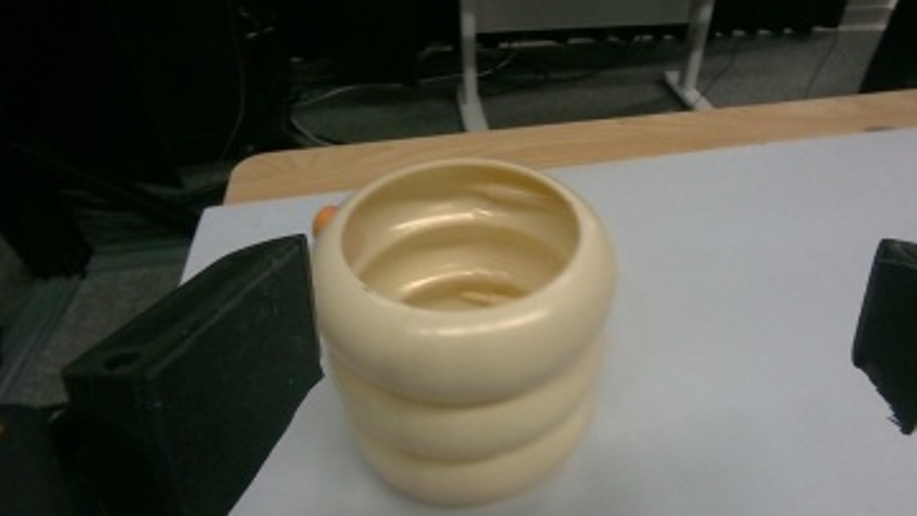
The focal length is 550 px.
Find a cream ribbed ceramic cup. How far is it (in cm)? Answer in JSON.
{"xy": [463, 263], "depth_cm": 24.9}
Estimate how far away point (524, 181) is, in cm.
21.9
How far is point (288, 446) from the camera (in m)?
0.226
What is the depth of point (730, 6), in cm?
217.0
